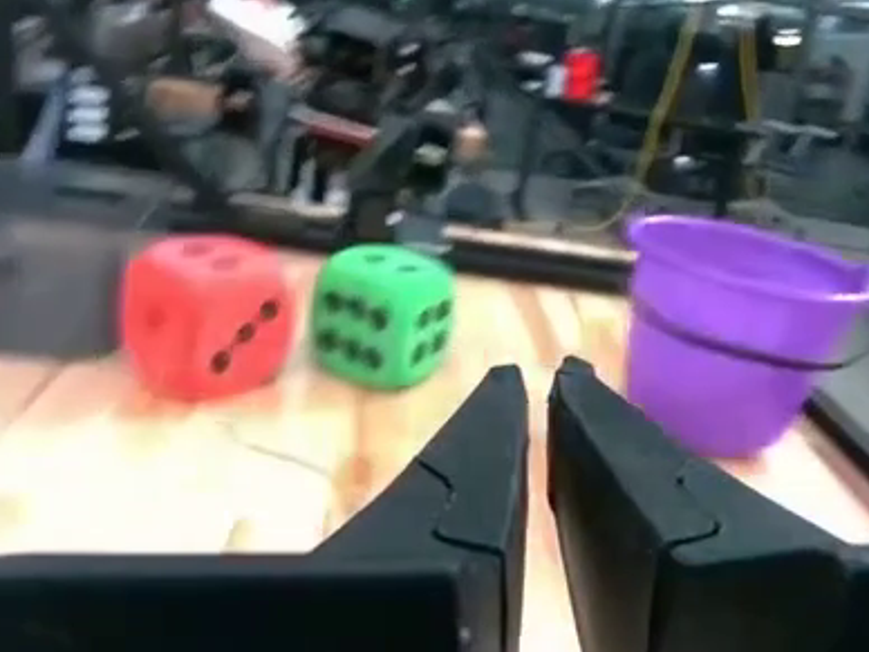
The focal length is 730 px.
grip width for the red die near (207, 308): 10.3 cm
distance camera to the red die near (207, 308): 42.7 cm
